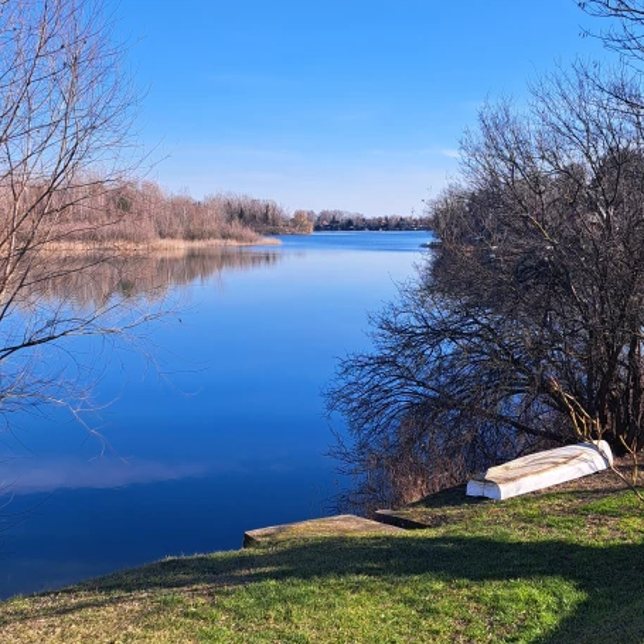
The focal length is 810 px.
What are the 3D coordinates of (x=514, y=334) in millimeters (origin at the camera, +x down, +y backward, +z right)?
(284, -16926, 3947)

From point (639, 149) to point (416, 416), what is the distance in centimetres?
692

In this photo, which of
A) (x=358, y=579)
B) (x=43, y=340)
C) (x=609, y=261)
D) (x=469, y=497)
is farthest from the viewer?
(x=609, y=261)

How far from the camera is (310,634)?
22.7 ft

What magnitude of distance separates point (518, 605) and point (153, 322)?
6.29 m

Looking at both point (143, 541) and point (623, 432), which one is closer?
point (143, 541)

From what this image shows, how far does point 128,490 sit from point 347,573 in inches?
362

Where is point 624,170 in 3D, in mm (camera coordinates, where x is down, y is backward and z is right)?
(-2845, -16015, 5748)

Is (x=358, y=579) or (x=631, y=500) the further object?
(x=631, y=500)

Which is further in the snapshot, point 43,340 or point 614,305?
point 614,305

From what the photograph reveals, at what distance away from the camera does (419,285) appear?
24602 millimetres

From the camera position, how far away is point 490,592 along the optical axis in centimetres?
785

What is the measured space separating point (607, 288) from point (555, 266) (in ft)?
3.98

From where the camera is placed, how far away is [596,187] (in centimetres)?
1613

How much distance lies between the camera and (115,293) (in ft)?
45.6

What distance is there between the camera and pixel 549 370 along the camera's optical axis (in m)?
17.0

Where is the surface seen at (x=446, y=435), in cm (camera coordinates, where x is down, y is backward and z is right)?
(251, -1794, 275)

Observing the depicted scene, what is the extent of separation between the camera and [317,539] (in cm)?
969

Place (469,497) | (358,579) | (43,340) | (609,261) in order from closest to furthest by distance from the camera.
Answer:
(358,579), (43,340), (469,497), (609,261)

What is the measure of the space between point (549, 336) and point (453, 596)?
387 inches

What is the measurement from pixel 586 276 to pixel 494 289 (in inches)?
81.2

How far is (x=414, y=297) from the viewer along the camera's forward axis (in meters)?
20.3

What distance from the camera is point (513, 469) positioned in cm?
1235
